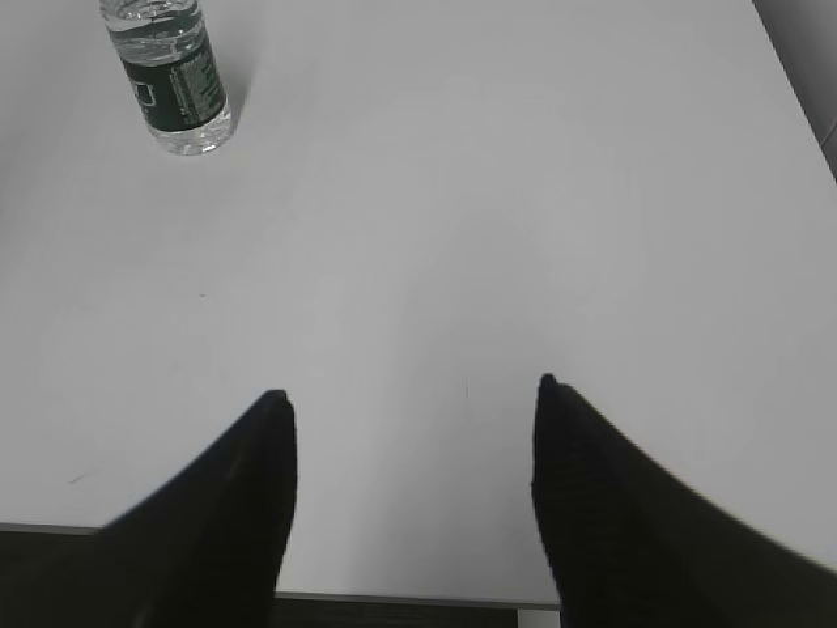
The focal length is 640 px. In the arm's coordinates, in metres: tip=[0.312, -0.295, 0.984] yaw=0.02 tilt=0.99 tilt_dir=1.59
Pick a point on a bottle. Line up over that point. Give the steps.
Bottle: at (158, 35)
Spot straight below the gripper: (403, 590)
Gap right in the picture ≈ -0.148 m
Gap up in the picture ≈ 0.297 m
Picture right, in the arm's axes = (cos(yaw), sin(yaw)) = (cos(0.02), sin(0.02)) = (1.000, 0.020)
Picture up, in the arm's axes = (-sin(yaw), cos(yaw)) = (-0.020, 1.000)
Move = gap right × picture right + gap up × picture up = -0.148 × (1.000, 0.020) + 0.297 × (-0.020, 1.000) = (-0.154, 0.294) m
Target = tip + move = (0.312, -0.295) + (-0.154, 0.294) = (0.158, -0.001) m
Length of the move = √((-0.154)² + 0.294²) = 0.332 m
Lined up before the move (within 0.02 m)? 0.332 ≥ 0.02, so no
